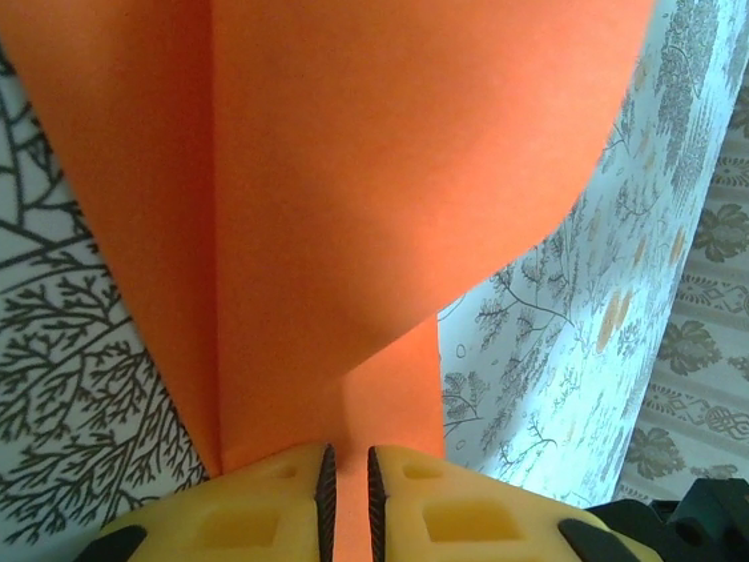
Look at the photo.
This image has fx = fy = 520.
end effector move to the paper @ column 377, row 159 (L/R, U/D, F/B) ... 0.00 m right; 0.06 m up; 0.01 m back
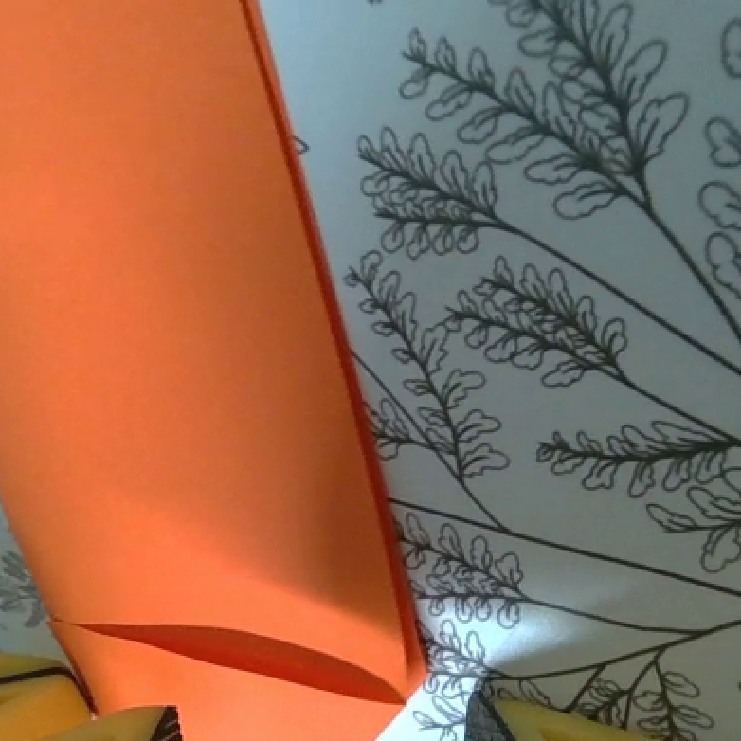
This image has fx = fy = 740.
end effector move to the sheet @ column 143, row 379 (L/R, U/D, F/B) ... 0.03 m left; 0.04 m up; 0.03 m forward
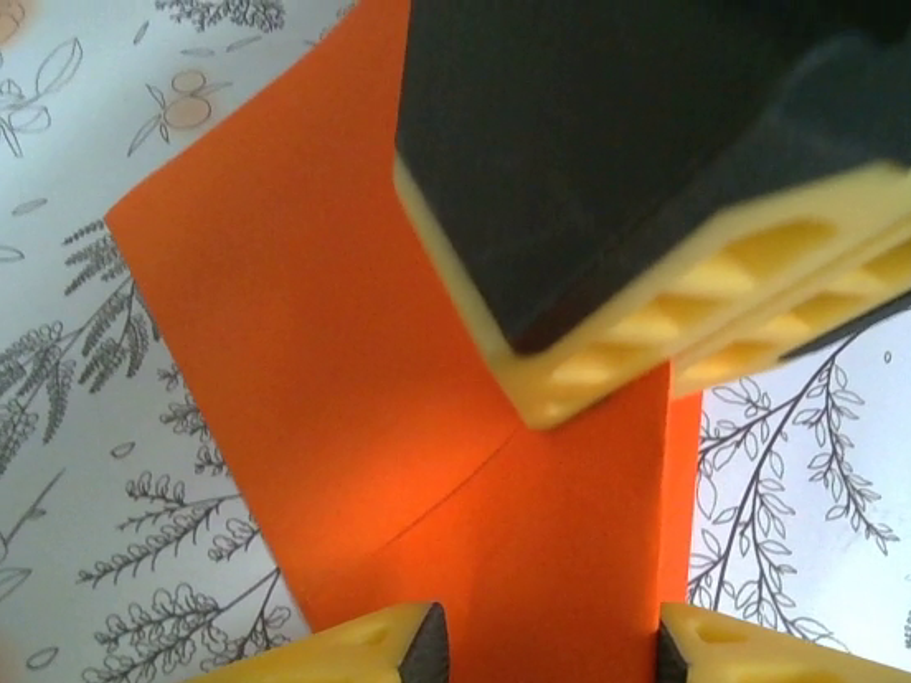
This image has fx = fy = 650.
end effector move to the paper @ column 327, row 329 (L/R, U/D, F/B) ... 0.04 m left; 0.03 m up; 0.05 m forward
